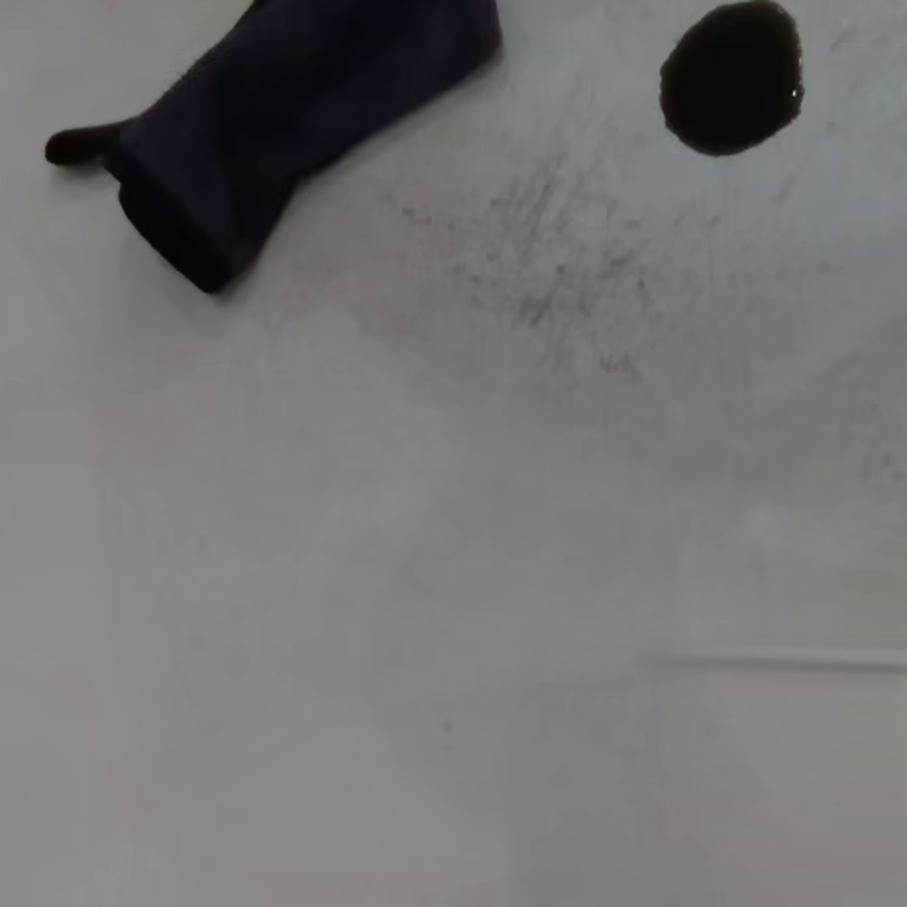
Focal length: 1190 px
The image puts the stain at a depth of 27.8cm.
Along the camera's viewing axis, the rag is 32.0cm out.
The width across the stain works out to 3.4cm.
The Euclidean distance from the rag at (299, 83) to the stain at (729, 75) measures 11.7cm.
